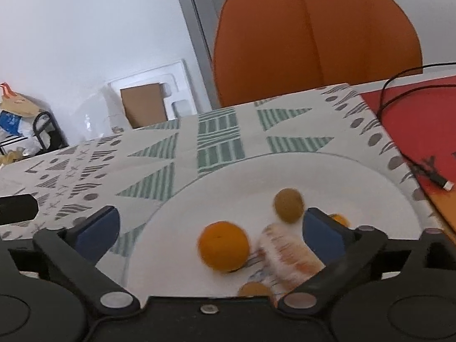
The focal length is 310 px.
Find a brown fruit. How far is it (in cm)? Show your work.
Position in the image: (287, 203)
Edge pixels: (275, 212), (302, 199)
Apparent size = √((302 − 275)² + (212 − 199)²) = 30 px
True size ≈ 2.4 cm
Distance = focal length × true size / apparent size = 310 × 2.4 / 30 = 24.8 cm
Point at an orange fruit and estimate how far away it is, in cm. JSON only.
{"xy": [222, 241], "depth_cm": 21.5}
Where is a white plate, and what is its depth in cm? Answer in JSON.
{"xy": [164, 265], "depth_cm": 21.8}
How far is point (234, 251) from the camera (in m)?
0.21
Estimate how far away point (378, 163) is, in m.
0.26
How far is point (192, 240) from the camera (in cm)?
24.2
